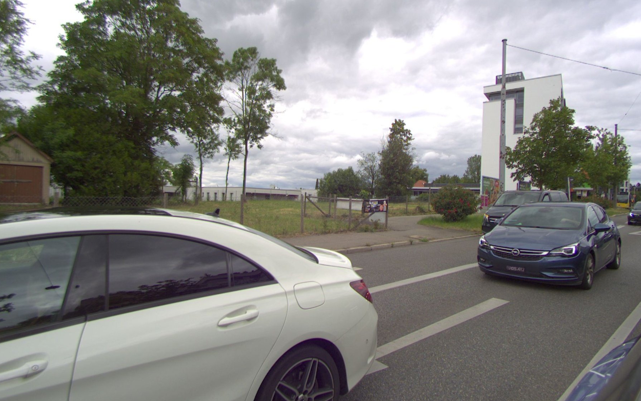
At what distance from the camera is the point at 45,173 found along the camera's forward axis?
768 inches

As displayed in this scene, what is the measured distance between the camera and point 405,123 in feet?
212

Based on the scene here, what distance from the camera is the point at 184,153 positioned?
27.2m

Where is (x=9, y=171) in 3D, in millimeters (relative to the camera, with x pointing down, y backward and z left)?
(-1452, -18468, 16371)

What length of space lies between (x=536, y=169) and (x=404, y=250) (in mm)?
22052

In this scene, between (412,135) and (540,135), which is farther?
(412,135)

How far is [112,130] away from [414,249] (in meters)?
20.1

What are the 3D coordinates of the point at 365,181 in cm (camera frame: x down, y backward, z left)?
(-311, -6032, -759)

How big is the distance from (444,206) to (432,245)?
7489 mm

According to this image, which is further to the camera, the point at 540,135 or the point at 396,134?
the point at 396,134

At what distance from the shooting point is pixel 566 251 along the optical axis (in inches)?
232

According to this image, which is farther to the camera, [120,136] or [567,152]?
[567,152]

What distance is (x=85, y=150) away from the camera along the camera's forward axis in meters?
20.5

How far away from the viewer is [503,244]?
636 centimetres

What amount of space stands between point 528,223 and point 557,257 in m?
1.25

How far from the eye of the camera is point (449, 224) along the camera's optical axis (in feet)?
55.7

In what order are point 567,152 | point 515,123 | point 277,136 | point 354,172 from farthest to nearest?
1. point 515,123
2. point 354,172
3. point 277,136
4. point 567,152

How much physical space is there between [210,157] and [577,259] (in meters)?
37.6

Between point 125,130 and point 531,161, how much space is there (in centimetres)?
2909

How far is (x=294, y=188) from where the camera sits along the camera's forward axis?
79.0 metres

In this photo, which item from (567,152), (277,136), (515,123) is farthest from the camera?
(515,123)

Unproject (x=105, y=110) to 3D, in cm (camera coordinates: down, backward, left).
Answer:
(-599, -2433, 1492)

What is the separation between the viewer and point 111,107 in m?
23.2
